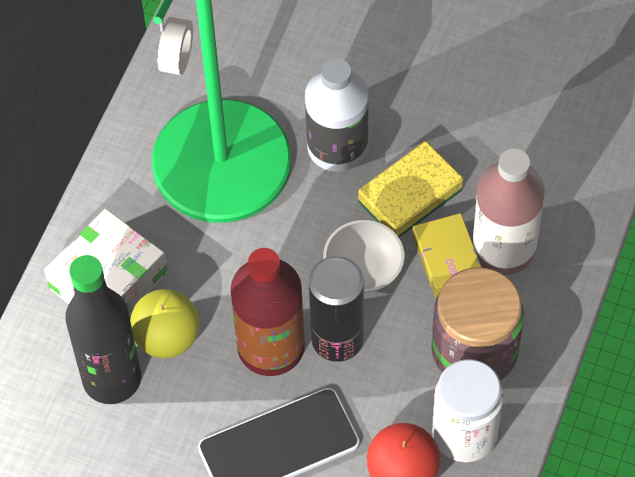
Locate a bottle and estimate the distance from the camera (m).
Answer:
(101, 335), 2.037 m

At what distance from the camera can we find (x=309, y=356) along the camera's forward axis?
2.186 metres

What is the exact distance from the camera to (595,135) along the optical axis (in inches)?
90.73

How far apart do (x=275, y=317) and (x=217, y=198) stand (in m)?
0.236

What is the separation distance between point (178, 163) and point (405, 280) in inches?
10.70

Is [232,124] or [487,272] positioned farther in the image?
[232,124]

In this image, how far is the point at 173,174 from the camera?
7.463 ft

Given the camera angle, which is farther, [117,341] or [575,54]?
[575,54]

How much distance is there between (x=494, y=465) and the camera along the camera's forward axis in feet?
6.972

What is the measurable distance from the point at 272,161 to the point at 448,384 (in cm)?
36.3

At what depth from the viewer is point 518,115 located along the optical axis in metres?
2.318

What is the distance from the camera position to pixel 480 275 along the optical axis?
6.922ft

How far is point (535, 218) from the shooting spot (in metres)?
2.143

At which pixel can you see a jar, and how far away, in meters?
[467, 410], 2.033 meters

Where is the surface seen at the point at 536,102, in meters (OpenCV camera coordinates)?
(0.236, -0.146, 2.325)

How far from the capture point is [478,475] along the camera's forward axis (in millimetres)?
2121

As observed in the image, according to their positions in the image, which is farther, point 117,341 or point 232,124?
point 232,124

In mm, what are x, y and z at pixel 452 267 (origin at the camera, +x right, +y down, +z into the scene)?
(138, 30, 2206)

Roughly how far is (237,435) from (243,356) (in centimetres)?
8.2
